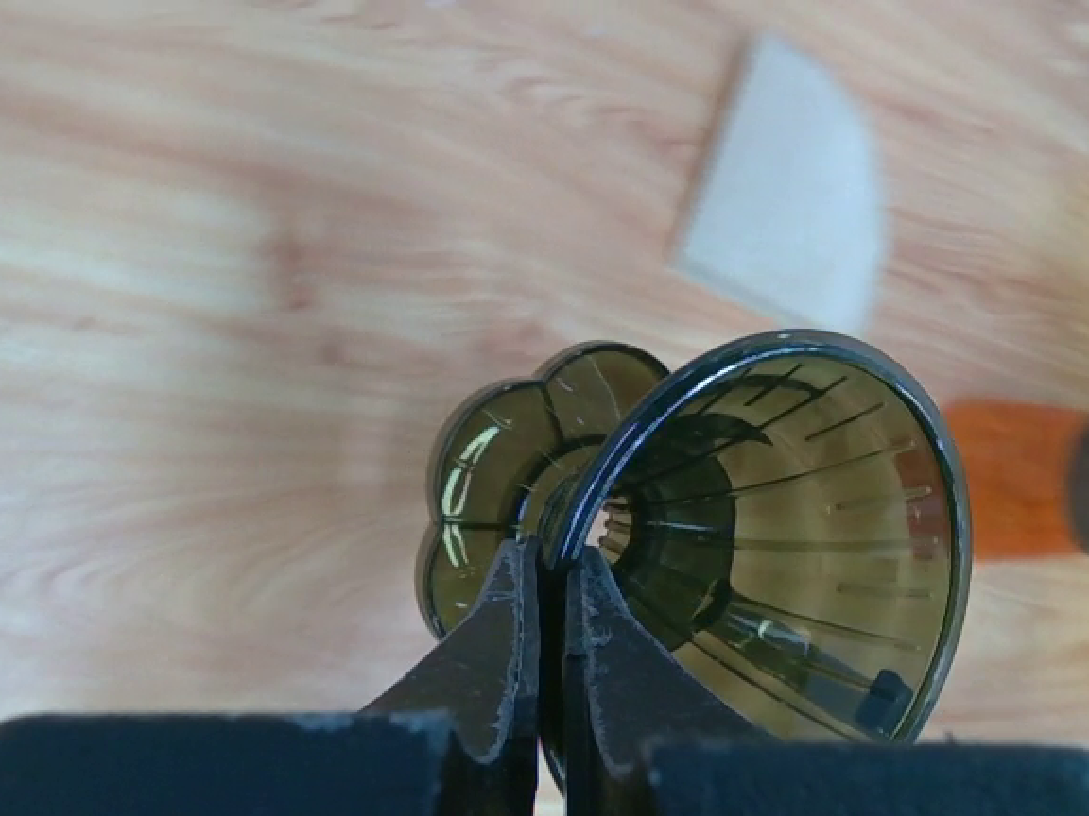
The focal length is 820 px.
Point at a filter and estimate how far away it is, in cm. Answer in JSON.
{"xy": [755, 476], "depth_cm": 19.1}
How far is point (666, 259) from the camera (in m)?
0.356
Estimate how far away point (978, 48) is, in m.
0.453
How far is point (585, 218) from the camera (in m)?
0.337
